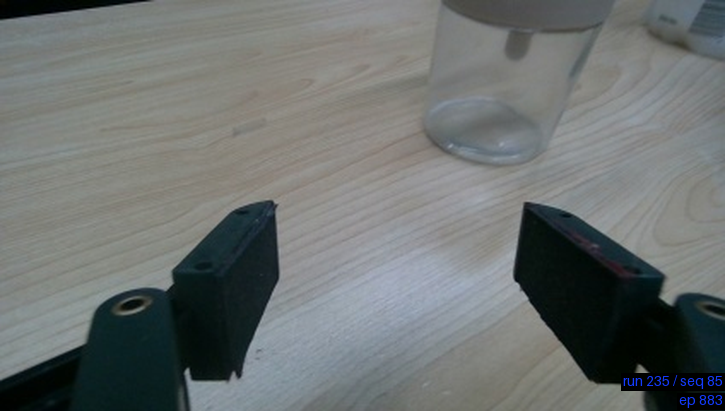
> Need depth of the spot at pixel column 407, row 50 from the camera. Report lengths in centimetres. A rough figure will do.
32 cm.
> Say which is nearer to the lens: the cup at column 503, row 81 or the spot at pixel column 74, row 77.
The cup at column 503, row 81.
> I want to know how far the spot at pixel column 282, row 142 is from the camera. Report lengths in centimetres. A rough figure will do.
22 cm.
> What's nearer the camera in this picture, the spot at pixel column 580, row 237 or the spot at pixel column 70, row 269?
The spot at pixel column 580, row 237.
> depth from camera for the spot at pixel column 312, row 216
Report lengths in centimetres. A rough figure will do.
18 cm.
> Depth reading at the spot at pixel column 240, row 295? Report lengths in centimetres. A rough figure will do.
7 cm.
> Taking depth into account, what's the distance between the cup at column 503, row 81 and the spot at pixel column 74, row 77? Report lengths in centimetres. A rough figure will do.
30 cm.
